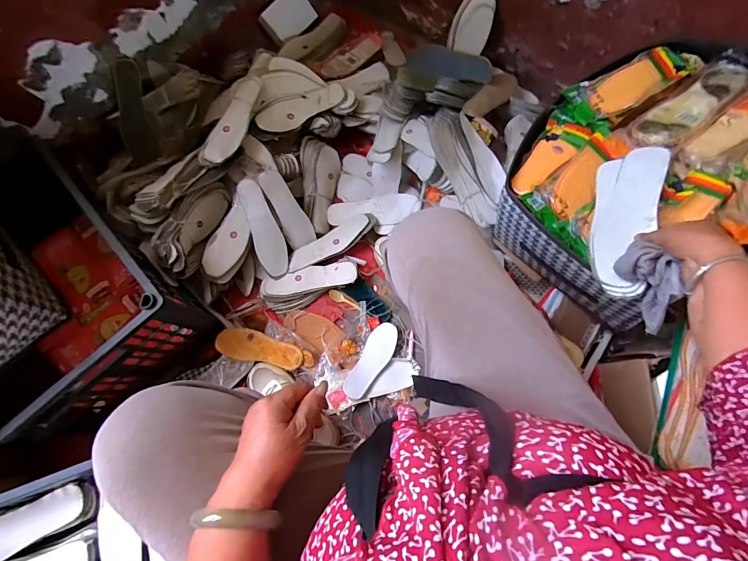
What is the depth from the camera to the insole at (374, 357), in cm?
77.7
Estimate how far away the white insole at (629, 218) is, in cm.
50.6
